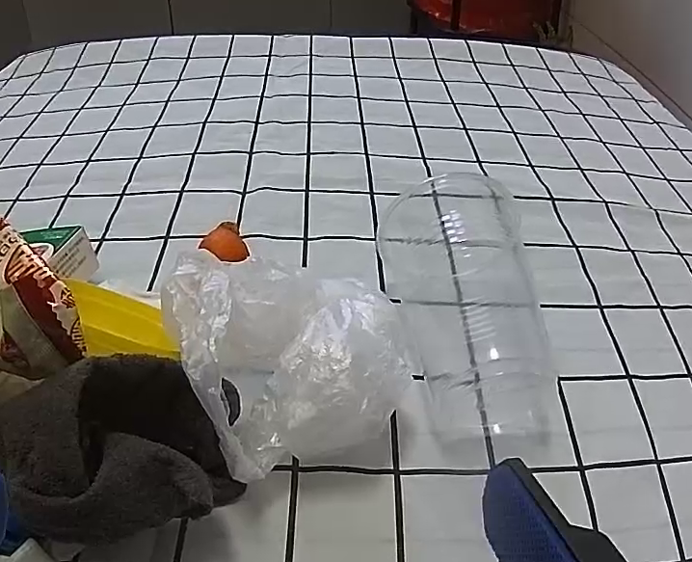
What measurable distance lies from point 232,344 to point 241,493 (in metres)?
0.053

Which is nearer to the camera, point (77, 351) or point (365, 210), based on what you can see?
point (77, 351)

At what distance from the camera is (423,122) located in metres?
0.439

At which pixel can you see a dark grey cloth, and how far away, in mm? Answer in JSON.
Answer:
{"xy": [98, 459], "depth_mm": 154}

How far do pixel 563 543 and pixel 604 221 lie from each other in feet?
1.014

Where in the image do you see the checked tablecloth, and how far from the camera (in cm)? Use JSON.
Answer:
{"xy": [339, 160], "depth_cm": 38.8}

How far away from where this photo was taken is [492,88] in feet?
1.628

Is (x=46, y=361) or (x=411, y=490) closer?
(x=46, y=361)

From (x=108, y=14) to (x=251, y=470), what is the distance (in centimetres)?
128.0

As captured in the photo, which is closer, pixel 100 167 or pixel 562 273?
pixel 562 273

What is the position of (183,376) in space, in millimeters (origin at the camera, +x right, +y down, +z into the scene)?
(-52, 31, 186)

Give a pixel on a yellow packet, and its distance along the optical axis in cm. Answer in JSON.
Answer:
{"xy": [122, 324], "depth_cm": 24.0}

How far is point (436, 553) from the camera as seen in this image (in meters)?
0.192

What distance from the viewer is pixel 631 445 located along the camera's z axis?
0.230 meters

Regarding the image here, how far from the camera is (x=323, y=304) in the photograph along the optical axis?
0.720 ft

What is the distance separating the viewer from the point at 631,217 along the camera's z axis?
1.176ft

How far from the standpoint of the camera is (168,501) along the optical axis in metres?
0.162

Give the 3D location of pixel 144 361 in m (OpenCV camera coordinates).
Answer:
(-0.063, 0.025, 0.178)

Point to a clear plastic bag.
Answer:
[301,362]

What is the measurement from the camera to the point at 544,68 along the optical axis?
0.542 meters

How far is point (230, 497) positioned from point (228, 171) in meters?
0.236

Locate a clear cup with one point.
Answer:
[474, 305]
